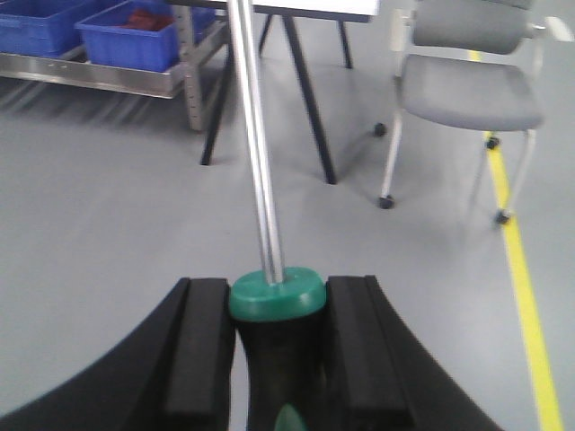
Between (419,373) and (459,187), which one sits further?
(459,187)

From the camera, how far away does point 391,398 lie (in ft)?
0.239

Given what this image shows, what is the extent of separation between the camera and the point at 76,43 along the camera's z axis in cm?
191.9

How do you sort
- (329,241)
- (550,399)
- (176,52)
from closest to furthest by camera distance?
(550,399) → (329,241) → (176,52)

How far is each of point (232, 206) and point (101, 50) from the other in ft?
2.586

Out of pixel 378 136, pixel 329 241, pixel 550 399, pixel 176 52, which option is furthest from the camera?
pixel 378 136

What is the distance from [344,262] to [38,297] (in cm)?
98.3

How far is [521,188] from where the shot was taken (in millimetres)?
1824

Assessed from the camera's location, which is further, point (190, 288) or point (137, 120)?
point (137, 120)

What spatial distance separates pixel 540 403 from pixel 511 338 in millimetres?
188

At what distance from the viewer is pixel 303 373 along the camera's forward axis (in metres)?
0.108

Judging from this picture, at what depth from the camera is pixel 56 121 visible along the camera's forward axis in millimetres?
2063

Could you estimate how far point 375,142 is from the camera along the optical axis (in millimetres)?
2019

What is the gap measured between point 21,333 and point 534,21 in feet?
6.454

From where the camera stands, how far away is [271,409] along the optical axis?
107 mm

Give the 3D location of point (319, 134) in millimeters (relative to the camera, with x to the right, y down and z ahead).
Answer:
(154, -231, 1666)

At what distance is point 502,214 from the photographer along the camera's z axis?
1.653 meters

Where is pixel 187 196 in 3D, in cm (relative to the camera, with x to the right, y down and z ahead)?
(-35.6, 0.2, 173.3)

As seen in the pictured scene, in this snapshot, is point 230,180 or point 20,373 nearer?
point 20,373

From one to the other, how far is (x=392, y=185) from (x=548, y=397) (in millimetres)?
882

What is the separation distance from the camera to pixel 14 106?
2.145 meters

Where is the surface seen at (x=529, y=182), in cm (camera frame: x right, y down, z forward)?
(103.9, -5.4, 185.1)

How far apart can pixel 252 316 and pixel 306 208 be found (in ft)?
5.221
